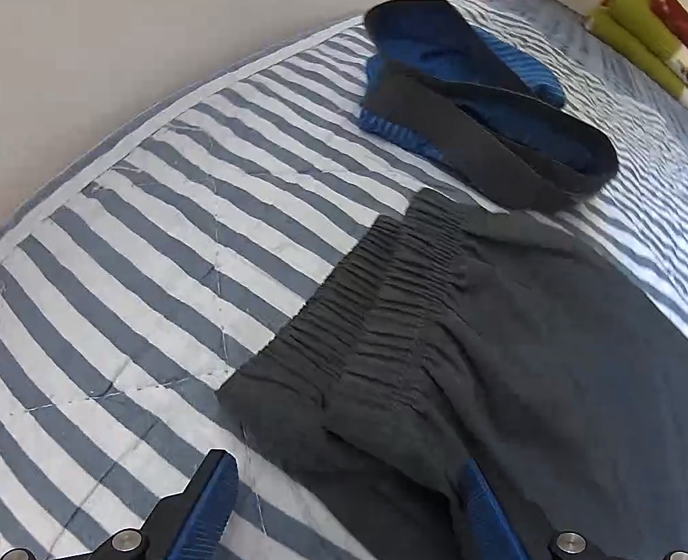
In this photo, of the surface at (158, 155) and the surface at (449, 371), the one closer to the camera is the surface at (449, 371).
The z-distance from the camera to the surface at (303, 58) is 0.310 m.
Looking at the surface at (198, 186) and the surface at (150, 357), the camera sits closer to the surface at (150, 357).
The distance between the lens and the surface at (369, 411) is 0.141 m.
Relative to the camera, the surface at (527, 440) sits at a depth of 0.144 m.
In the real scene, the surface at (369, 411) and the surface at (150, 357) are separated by 0.092 m, point to point.
